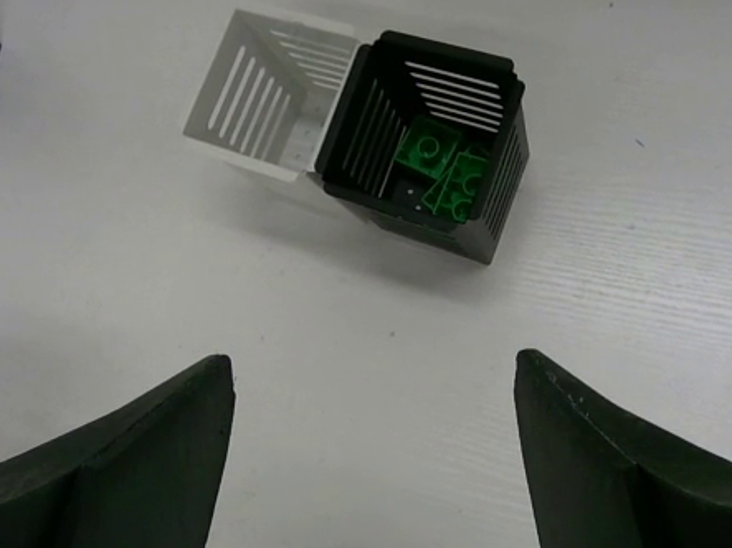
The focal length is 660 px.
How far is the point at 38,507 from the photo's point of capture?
71 mm

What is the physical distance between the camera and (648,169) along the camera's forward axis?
37.4 centimetres

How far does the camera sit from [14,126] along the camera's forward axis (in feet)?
1.702

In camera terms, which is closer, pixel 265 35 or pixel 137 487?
pixel 137 487

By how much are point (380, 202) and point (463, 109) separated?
0.096m

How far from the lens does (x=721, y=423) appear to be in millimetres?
341

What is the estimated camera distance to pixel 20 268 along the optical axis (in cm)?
49.4

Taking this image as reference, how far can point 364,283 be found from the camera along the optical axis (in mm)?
413

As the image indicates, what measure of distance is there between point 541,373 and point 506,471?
0.878 ft

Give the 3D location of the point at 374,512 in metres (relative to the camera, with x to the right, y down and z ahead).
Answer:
(0.005, 0.142, 0.387)

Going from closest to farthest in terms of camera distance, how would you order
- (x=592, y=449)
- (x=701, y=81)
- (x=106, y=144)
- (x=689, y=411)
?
1. (x=592, y=449)
2. (x=689, y=411)
3. (x=701, y=81)
4. (x=106, y=144)

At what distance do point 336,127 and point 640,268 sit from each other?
0.624ft

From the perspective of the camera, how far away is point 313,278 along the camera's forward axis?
42.4cm

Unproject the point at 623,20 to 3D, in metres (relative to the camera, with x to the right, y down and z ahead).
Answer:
(0.158, -0.156, 0.393)

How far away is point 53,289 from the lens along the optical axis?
0.481 metres

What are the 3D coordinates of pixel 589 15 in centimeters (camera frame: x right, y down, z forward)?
(13.9, -16.1, 40.0)

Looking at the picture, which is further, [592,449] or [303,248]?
[303,248]

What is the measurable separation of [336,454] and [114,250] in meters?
0.217

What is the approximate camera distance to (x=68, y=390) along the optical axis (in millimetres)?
464

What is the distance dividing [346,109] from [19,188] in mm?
316

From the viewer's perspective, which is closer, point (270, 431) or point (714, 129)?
point (714, 129)

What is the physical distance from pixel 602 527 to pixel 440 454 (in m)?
0.306

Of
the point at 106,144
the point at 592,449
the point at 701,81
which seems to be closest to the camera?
the point at 592,449
